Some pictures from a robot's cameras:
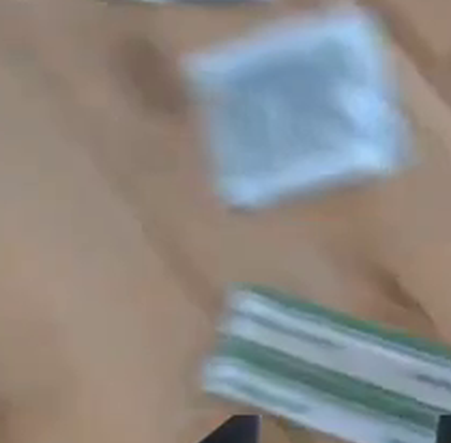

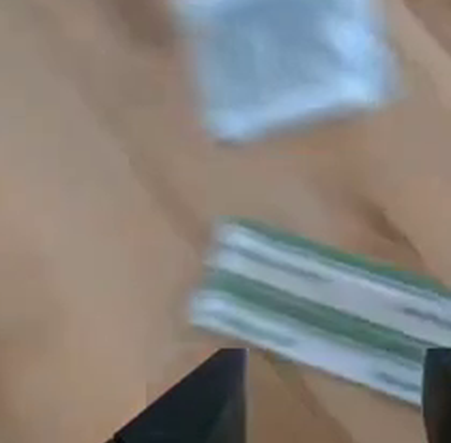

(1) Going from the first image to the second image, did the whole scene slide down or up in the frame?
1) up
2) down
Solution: 1) up
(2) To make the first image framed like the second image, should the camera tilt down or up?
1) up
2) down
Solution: 2) down
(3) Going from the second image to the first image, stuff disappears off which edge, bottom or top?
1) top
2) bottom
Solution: 2) bottom
